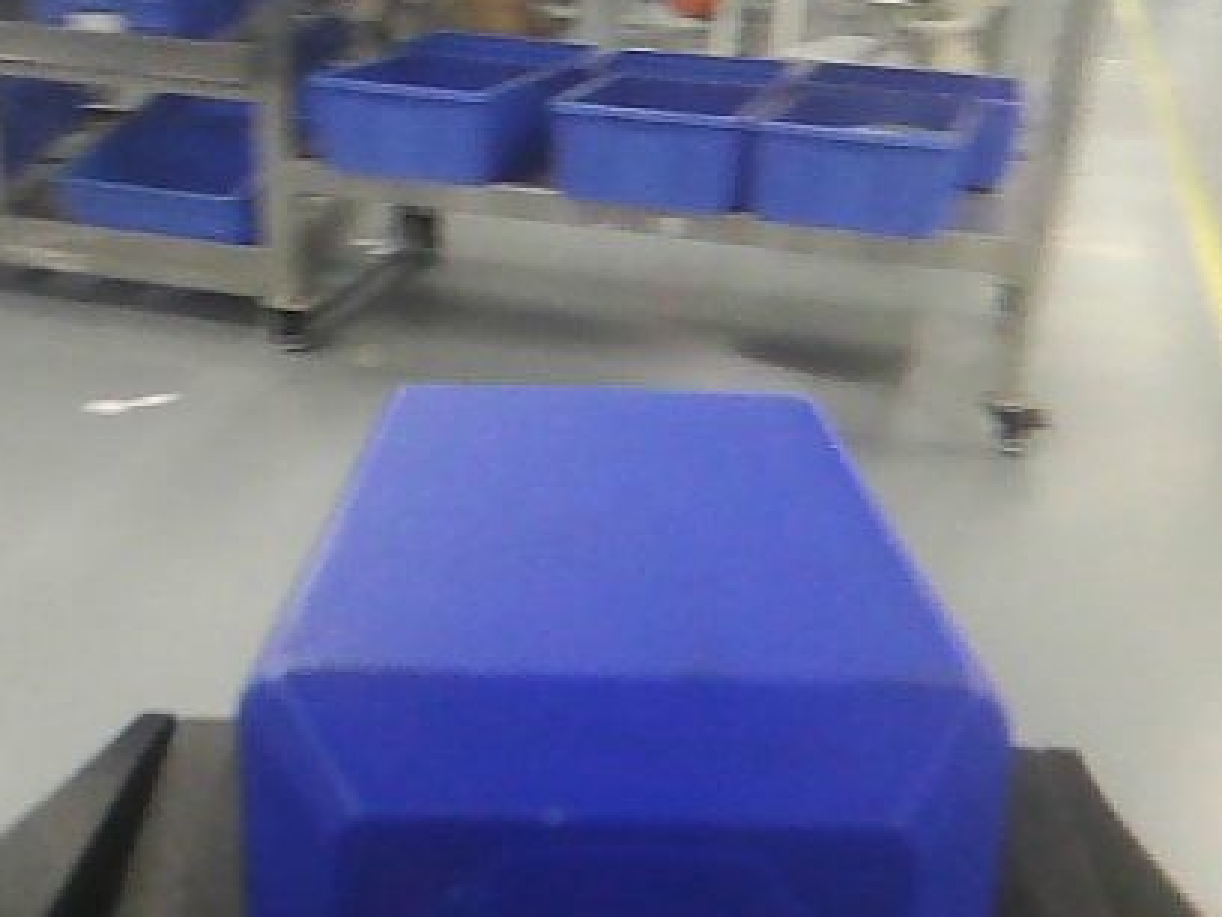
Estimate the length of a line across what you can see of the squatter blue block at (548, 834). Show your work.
True size ~ 4.3 cm
Edge pixels: (249, 827), (996, 845)
Size in the image = sqrt((996 - 249)**2 + (845 - 827)**2) = 747 px
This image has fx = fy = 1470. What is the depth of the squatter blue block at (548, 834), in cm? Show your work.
Depth = focal length * true size / size in the image = 1470 * 4.3 / 747 = 8.5 cm
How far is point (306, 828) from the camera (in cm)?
7.9
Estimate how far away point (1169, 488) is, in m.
2.365
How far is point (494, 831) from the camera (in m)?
0.077
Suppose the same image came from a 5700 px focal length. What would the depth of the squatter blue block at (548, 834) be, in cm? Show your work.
Depth = focal length * true size / size in the image = 5700 * 4.3 / 747 = 32.8 cm
